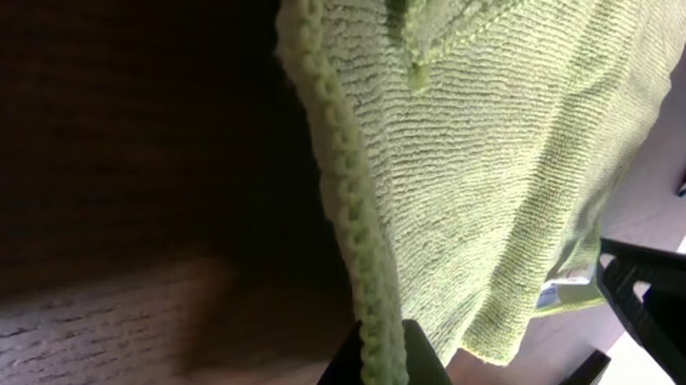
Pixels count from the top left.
Q1. the camera and the spot at (665, 284) less than 17 cm apart? True or false?
A1. false

Q2. Of the spot at (630, 296) and the spot at (125, 10), which one is farther from the camera?
A2. spot at (630, 296)

Q3. Which is further off, the spot at (215, 195) or the spot at (534, 334)?
A3. spot at (534, 334)

Q4. camera to the spot at (59, 186) distance pls
Report lengths in centimetres. Number only.
A4. 7

Q5. What is the depth value of the spot at (95, 12)? Report lengths in centimetres. Number only.
A5. 6

